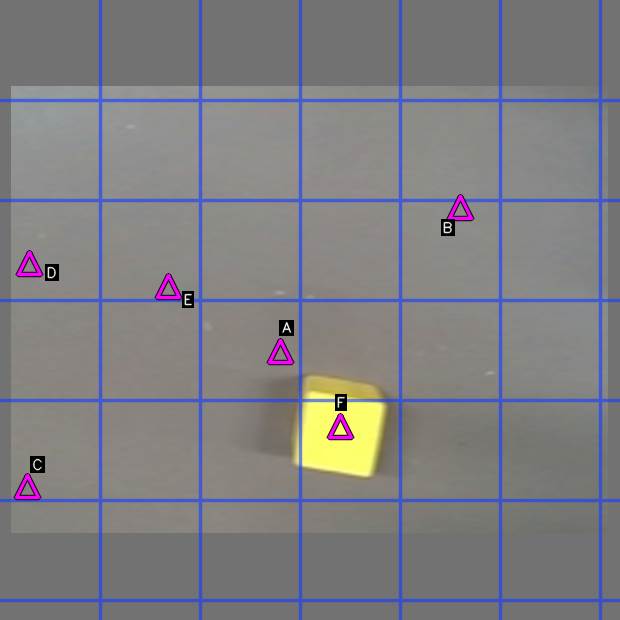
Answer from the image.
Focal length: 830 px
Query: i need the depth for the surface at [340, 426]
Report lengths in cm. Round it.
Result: 53 cm.
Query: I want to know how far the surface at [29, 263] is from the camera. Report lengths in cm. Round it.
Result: 55 cm.
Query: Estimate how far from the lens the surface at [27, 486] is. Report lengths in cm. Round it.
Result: 58 cm.
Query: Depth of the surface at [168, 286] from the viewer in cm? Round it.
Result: 56 cm.
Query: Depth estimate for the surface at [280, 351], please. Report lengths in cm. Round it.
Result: 57 cm.
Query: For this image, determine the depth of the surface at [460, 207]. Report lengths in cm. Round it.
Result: 56 cm.
